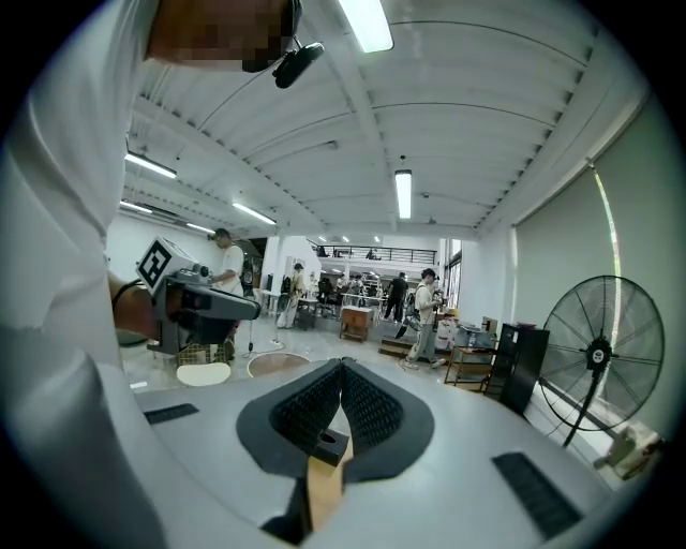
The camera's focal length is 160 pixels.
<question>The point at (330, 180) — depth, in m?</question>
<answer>2.360 metres</answer>
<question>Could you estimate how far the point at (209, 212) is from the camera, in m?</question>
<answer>3.490 metres</answer>
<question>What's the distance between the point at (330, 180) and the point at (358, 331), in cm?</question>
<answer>329.1 centimetres</answer>
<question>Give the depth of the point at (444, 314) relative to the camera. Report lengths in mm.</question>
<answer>4369 millimetres</answer>
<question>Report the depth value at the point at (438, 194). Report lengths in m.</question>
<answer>2.258 metres</answer>
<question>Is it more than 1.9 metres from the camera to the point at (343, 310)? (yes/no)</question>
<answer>yes</answer>
